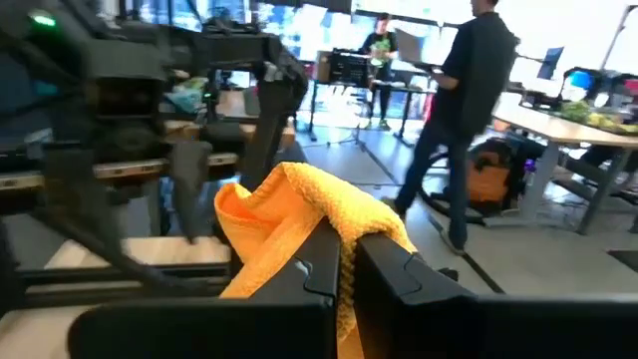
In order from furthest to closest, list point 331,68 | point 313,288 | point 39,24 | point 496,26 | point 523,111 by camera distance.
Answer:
point 331,68 → point 523,111 → point 496,26 → point 39,24 → point 313,288

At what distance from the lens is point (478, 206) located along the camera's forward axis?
2827mm

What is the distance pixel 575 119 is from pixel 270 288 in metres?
3.556

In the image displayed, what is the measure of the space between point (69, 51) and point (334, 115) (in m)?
4.252

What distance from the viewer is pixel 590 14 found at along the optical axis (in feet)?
10.931

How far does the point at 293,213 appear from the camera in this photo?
0.118 meters

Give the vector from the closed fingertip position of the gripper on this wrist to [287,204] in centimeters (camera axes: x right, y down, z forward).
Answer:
(-2.2, -0.9, 1.2)

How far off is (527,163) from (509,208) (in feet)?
1.407

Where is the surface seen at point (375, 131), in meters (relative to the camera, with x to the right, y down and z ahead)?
(0.846, -0.693, 4.786)

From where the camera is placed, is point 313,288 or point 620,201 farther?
point 620,201

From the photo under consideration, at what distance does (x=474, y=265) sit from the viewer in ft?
6.930

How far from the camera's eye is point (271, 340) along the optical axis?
0.120 ft

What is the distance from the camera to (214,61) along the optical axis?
0.396m

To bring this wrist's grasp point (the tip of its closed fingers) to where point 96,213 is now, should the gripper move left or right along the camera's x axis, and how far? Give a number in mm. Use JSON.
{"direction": "left", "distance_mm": 156}

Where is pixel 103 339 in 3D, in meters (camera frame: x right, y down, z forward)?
(-0.024, 0.018, 0.036)

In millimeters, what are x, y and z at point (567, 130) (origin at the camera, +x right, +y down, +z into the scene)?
(1871, -360, 2406)

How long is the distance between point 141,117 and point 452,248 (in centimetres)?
236.1

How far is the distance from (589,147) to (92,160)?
3.341 metres

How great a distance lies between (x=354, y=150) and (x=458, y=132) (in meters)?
2.125

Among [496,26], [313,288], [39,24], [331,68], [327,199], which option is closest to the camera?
[313,288]

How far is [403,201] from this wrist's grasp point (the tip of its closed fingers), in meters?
2.492

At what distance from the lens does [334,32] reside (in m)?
4.202

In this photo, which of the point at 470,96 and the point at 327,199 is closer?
the point at 327,199

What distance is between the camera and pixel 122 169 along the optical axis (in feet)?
0.787

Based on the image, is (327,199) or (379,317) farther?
(327,199)

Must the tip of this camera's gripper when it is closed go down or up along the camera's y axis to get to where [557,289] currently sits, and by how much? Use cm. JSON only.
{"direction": "down", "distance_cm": 66.4}

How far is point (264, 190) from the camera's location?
0.132 meters
